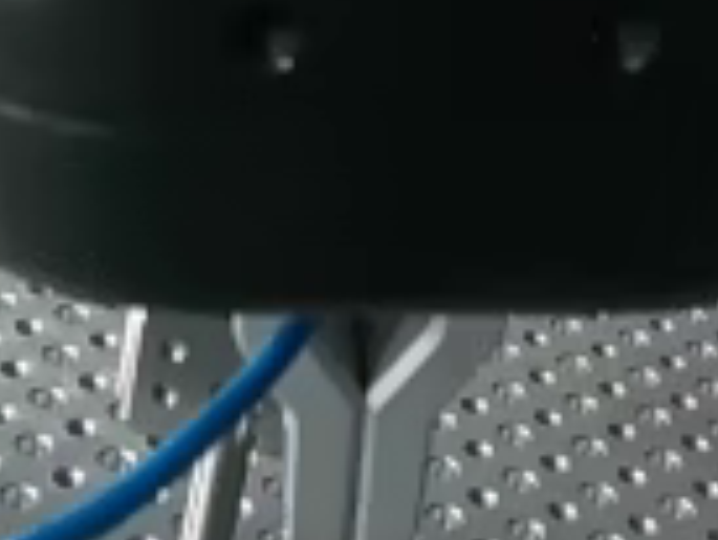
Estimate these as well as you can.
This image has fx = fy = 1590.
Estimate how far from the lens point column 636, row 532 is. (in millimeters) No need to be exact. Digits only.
391
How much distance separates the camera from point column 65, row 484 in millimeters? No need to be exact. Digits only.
366
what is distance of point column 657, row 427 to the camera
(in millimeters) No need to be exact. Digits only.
433
